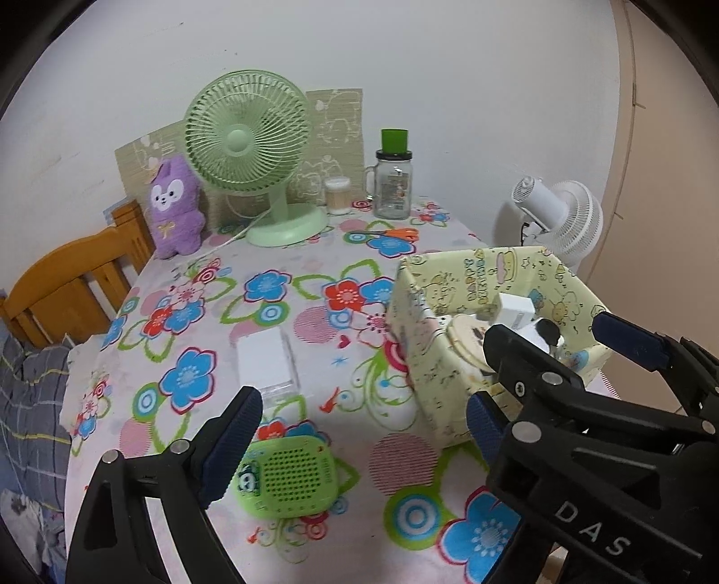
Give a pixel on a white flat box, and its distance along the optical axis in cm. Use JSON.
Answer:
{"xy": [265, 360], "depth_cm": 25.9}

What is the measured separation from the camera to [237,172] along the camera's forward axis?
35.0cm

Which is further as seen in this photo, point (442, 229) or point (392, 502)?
point (442, 229)

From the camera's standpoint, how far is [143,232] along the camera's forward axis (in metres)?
0.488

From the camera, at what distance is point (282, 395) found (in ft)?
0.832

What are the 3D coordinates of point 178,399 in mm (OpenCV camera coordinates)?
(-208, 97, 252)

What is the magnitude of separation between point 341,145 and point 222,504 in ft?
2.189

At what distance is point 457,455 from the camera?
21.0 cm

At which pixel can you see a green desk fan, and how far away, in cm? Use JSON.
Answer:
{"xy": [252, 148], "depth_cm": 32.1}

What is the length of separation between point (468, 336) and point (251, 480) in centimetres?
24.1

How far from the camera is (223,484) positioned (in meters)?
0.070

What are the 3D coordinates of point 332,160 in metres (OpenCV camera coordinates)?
(-0.070, -0.354, 0.565)

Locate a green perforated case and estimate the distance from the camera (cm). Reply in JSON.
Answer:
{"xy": [288, 476], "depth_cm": 19.4}

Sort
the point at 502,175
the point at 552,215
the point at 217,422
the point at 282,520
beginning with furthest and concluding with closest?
the point at 502,175, the point at 552,215, the point at 282,520, the point at 217,422

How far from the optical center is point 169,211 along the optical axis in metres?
0.432

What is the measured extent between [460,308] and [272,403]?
22.8 centimetres

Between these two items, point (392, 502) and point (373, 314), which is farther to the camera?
point (373, 314)

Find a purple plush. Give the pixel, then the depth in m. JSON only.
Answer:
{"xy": [173, 207], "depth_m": 0.433}

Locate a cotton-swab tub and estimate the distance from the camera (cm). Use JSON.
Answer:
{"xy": [337, 196], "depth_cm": 54.8}

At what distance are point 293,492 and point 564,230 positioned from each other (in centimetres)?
81.0

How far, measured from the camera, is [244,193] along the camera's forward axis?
1.312ft

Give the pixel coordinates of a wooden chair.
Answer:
(72,288)

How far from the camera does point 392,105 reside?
19.76 inches
